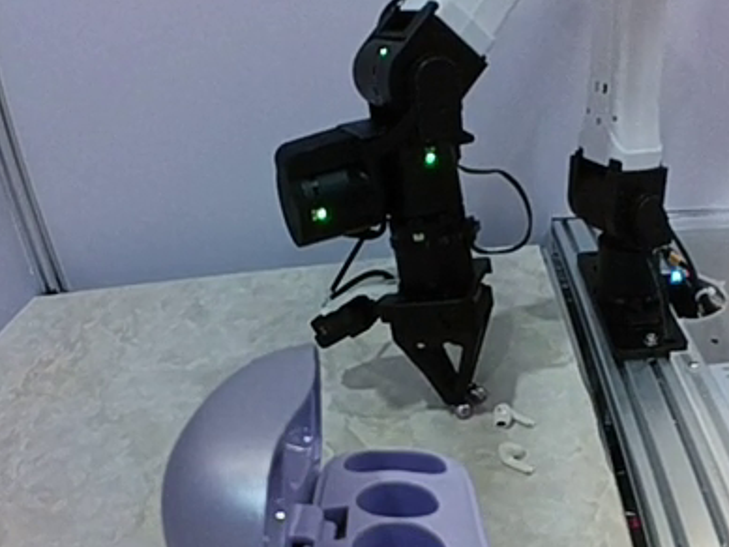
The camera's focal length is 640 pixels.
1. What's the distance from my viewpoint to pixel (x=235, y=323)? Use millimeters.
682
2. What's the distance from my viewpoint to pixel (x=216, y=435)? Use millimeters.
72
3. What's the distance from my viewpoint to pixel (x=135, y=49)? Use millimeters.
747
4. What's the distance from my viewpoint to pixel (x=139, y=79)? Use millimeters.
765
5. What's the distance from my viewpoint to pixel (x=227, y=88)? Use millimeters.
759
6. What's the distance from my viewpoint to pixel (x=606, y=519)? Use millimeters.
366
